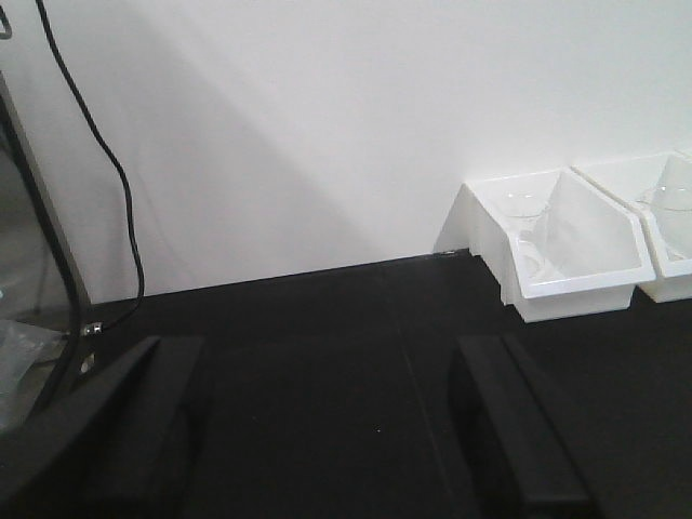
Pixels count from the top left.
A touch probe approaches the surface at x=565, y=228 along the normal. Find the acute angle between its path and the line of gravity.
76°
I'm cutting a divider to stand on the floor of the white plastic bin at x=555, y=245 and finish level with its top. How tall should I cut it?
4.1 inches
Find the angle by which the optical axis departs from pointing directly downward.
61°
